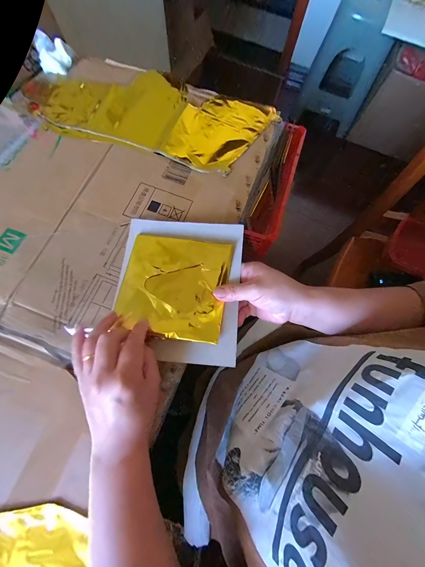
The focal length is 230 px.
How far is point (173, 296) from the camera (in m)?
0.292
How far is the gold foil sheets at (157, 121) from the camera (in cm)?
40.7
